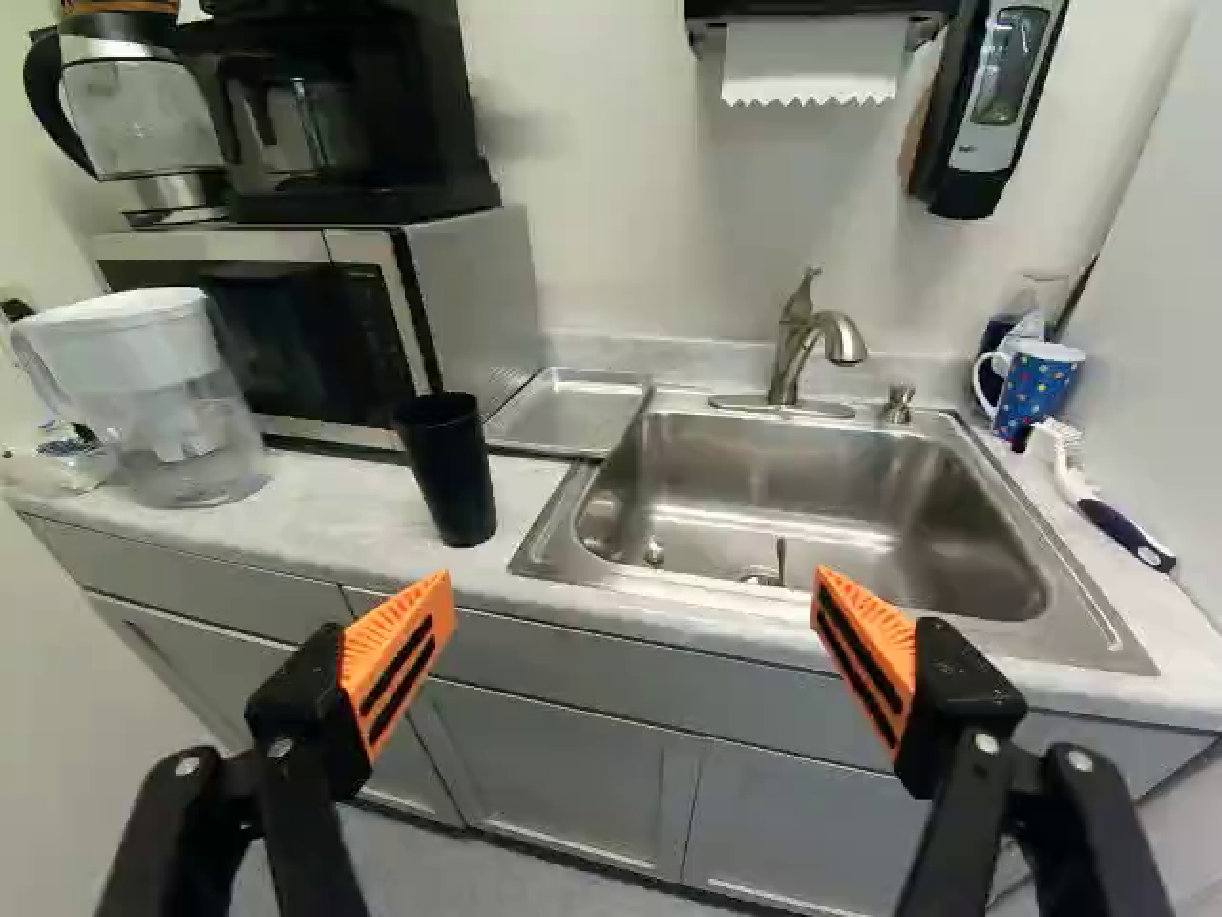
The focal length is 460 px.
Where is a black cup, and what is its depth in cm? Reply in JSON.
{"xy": [449, 480], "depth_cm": 49.0}
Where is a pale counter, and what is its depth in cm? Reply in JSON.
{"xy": [346, 533], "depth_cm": 56.9}
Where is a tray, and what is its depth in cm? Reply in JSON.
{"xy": [569, 413], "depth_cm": 83.7}
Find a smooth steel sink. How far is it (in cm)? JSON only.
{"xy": [802, 501], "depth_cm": 86.8}
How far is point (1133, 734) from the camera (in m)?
0.405
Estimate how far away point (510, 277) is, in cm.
77.2
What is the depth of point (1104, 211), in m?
0.671
